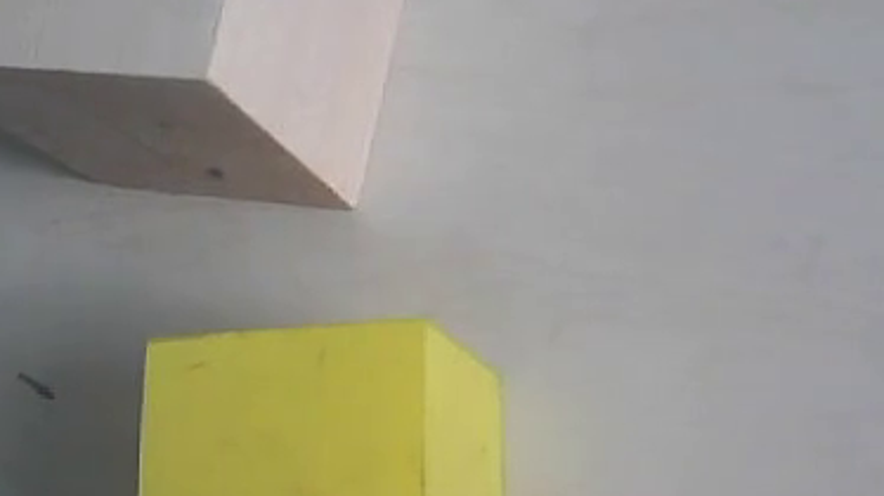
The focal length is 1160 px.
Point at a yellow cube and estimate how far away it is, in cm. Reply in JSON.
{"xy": [322, 464], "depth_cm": 22.0}
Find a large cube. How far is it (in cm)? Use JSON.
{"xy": [169, 12], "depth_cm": 22.7}
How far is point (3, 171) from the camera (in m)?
0.336
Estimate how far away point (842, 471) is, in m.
0.250
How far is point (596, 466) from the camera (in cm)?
26.6
